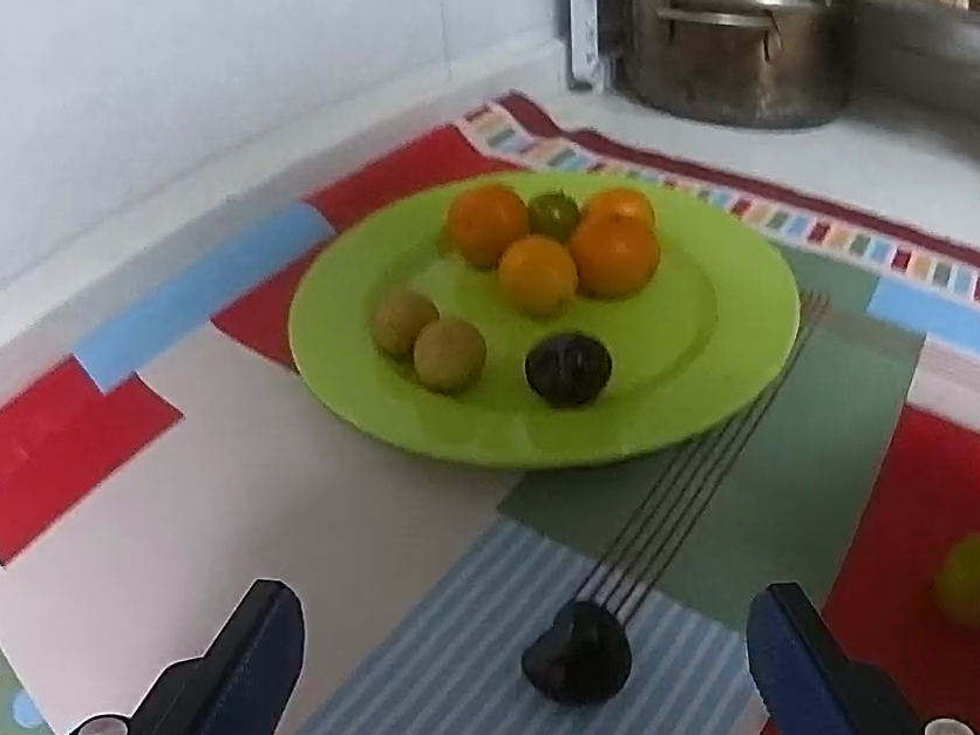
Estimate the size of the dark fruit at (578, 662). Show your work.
Actual size ≈ 2.8 cm
Opposite edges: (547, 699), (618, 617)
Size in pixels = √((618 - 547)² + (699 - 617)²) = 108 px
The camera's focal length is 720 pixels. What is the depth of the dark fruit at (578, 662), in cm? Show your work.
Distance from the camera = focal length × actual size / size in pixels = 720 × 2.8 / 108 = 18.7 cm
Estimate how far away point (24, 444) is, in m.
0.266
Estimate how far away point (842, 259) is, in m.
0.349
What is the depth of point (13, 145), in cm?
25.1
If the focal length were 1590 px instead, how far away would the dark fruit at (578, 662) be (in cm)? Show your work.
Distance from the camera = focal length × actual size / size in pixels = 1590 × 2.8 / 108 = 41.2 cm
